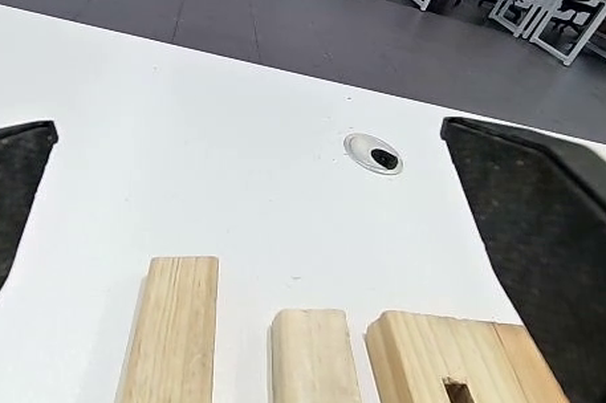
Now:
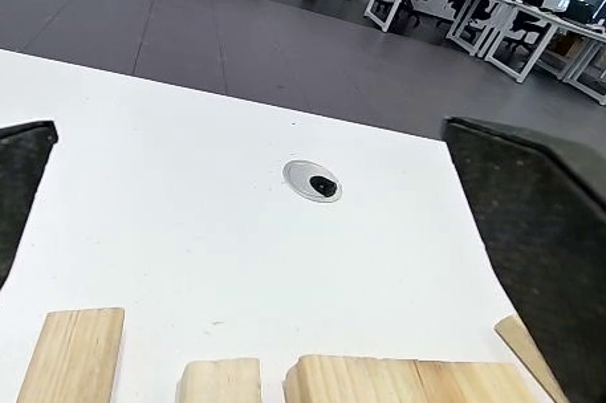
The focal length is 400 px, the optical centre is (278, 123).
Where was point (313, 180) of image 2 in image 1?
[374, 153]
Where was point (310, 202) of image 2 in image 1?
[373, 173]
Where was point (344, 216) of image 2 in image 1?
[409, 189]
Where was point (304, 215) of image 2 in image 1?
[369, 186]
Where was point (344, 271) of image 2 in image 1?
[410, 238]
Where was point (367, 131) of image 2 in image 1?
[422, 107]
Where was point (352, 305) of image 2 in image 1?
[421, 271]
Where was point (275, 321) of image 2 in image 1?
[350, 280]
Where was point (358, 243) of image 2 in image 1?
[422, 213]
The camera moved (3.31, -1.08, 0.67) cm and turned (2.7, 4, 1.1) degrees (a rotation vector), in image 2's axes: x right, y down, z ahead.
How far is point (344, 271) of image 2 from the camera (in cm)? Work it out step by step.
In image 1: (410, 238)
Lens distortion: small
Without the rotation = (410, 238) rotated by (-2.7, -4, -1.1) degrees = (384, 254)
Parallax in x = 384 - 344 = 40 px
Pixels from centre = 384 - 278 = 106 px
Depth = (focal length * move right - pixels from centre * move ahead) / parallax = (400 * 3.31 - 106 * 0.67) / 40 = (1324 - 71.02) / 40 = 1252.98 / 40 = 31.3 cm
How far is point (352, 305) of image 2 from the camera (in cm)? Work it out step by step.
In image 1: (421, 271)
Lens distortion: small
Without the rotation = (421, 271) rotated by (-2.7, -4, -1.1) degrees = (395, 287)
Parallax in x = 395 - 352 = 43 px
Pixels from centre = 395 - 278 = 117 px
Depth = (focal length * move right - pixels from centre * move ahead) / parallax = (400 * 3.31 - 117 * 0.67) / 43 = (1324 - 78.39) / 43 = 1245.61 / 43 = 29.0 cm
